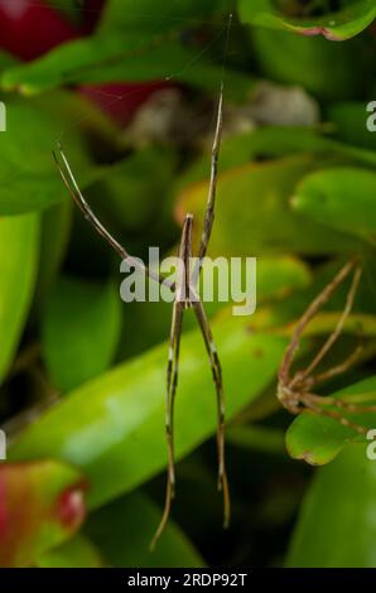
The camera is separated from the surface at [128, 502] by 0.38 m.
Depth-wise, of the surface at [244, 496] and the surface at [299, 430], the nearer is the surface at [299, 430].
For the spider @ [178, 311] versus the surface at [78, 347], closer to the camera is the spider @ [178, 311].
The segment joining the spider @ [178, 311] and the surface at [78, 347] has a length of 0.08 m.
